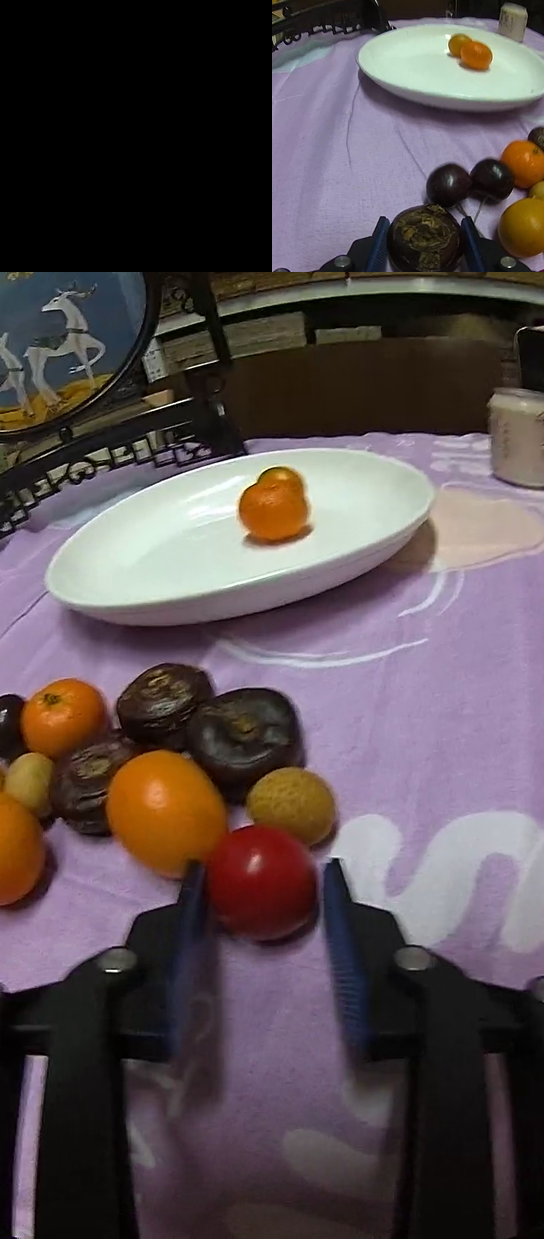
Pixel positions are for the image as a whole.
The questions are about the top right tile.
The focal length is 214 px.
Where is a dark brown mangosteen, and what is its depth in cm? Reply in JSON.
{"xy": [424, 247], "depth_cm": 10.0}
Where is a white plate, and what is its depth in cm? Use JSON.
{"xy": [417, 78], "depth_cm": 24.9}
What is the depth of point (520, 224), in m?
0.107
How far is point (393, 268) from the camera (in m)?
0.116
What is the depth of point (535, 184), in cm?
13.9
